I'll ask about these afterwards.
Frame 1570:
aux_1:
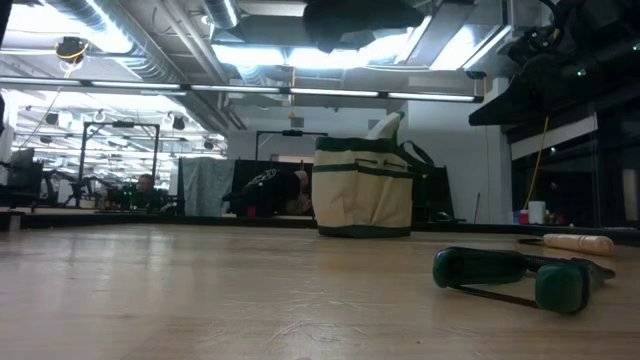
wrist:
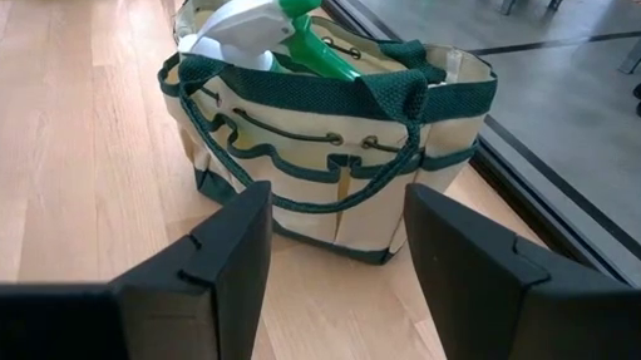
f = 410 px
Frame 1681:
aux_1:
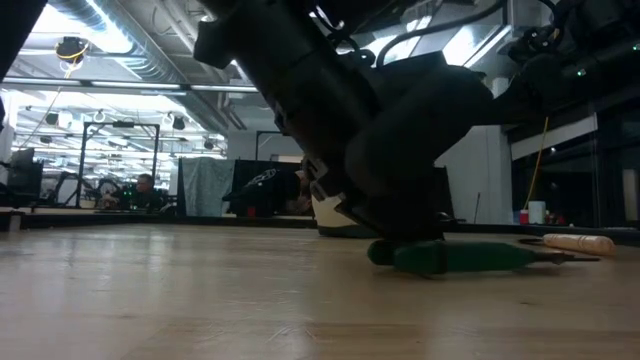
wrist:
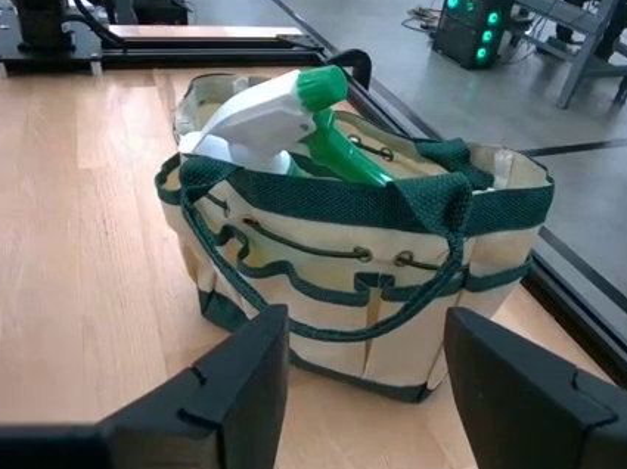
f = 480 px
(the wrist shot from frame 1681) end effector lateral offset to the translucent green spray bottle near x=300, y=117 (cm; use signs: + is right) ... -2.4
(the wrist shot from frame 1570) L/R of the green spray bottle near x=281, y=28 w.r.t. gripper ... left
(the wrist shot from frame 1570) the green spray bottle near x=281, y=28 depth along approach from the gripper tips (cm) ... 14.1
